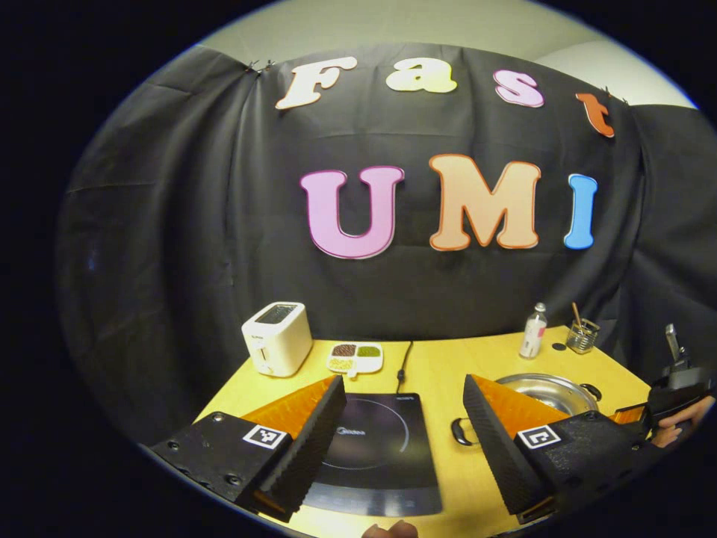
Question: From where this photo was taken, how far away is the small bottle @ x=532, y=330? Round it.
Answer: The small bottle @ x=532, y=330 sits about 50 cm away.

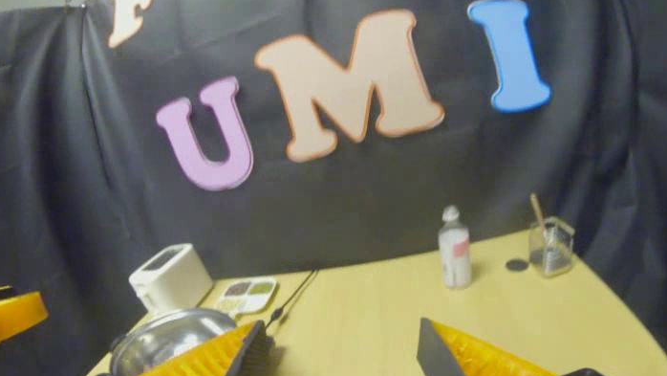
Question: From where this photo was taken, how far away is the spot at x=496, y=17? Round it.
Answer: The spot at x=496, y=17 sits about 53 cm away.

